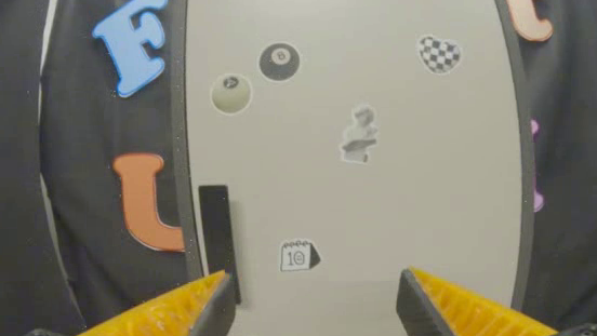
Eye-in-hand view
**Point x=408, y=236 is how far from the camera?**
around 0.378 meters

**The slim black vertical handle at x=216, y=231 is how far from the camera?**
around 0.388 meters

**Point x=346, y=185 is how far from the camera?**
around 0.381 meters

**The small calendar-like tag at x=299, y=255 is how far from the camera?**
around 0.392 meters

